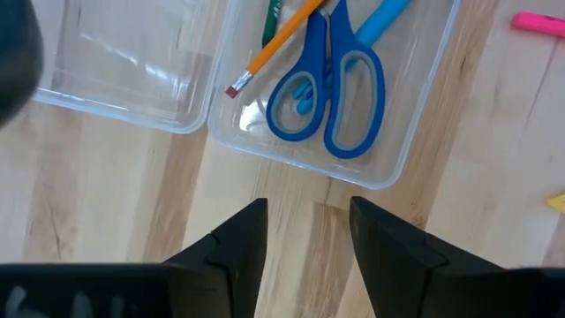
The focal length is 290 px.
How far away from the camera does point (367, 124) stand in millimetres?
180

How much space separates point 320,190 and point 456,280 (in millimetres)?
164

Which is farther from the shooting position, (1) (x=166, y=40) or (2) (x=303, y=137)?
(1) (x=166, y=40)

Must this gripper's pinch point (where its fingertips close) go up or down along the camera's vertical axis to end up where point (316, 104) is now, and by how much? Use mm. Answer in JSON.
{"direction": "up", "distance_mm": 56}

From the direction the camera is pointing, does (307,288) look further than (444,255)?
Yes

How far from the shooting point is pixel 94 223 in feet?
0.755

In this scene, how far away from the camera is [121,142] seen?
22.2 cm

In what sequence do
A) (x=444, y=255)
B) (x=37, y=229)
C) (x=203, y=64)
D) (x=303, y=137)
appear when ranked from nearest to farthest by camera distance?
(x=444, y=255) < (x=303, y=137) < (x=203, y=64) < (x=37, y=229)

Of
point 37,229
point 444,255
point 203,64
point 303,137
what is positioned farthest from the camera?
point 37,229

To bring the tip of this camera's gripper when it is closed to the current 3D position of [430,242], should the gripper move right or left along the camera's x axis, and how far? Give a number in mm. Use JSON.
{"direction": "right", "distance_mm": 25}

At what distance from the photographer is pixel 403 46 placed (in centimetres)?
20.1

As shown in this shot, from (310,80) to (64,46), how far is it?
0.193 metres

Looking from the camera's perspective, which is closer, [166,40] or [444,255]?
[444,255]

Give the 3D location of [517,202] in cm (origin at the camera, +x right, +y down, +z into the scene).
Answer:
(16.9, 3.0, 20.5)

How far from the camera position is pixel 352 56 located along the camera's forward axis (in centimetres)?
17.9

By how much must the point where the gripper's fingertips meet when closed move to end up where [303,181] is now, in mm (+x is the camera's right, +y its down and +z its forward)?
(4, -4, 105)

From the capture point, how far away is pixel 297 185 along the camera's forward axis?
0.215 m

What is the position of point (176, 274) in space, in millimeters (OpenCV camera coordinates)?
(-14, 14, 36)

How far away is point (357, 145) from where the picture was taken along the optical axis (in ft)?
0.594

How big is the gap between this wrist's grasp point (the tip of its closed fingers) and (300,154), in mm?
106

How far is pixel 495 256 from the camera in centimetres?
20.9

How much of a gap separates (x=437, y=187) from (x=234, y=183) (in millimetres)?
150

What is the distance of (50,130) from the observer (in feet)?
0.741

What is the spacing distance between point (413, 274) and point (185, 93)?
0.199 metres

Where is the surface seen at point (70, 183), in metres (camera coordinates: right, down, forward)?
(-0.173, 0.017, 0.229)

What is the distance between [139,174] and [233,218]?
0.171 m

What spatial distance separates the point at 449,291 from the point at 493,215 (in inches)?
7.79
